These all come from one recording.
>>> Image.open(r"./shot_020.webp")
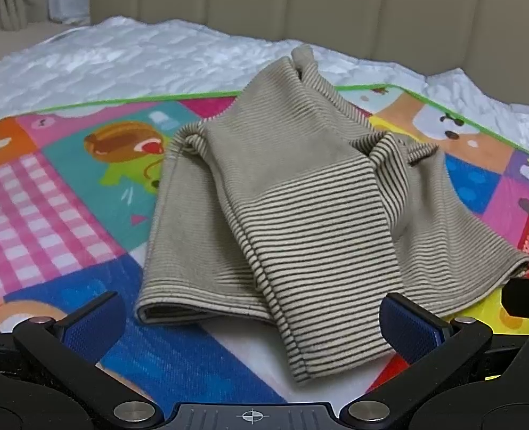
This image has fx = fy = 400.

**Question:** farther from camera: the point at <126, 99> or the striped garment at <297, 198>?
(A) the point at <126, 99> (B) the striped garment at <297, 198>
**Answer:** (A)

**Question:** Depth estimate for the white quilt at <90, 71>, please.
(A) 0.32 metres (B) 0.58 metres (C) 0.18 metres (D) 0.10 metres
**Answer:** (B)

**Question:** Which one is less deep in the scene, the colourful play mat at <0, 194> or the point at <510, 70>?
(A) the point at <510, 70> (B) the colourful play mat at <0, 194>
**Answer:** (B)

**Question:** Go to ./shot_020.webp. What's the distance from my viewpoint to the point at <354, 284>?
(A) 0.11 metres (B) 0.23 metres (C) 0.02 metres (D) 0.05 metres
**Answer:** (B)

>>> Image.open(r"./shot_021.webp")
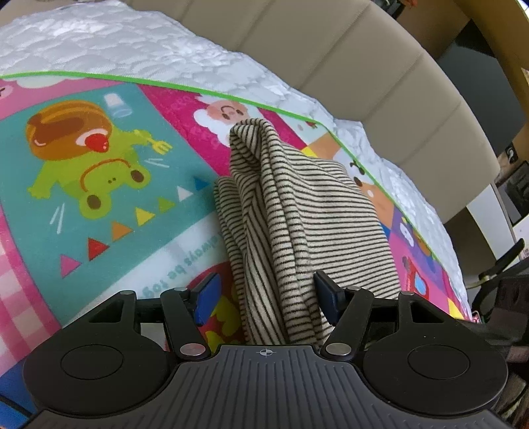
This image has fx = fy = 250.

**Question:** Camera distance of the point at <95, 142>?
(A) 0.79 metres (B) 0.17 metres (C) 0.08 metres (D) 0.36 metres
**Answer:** (B)

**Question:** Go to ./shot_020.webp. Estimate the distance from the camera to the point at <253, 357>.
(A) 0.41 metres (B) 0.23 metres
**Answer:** (B)

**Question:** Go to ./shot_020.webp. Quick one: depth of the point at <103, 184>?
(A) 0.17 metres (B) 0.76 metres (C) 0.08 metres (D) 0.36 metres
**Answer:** (D)

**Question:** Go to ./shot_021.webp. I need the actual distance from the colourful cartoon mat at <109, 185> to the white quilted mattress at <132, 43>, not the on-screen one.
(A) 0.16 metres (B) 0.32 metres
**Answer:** (B)

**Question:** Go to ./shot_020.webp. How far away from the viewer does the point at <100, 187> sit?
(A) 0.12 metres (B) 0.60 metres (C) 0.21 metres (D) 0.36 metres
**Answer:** (D)

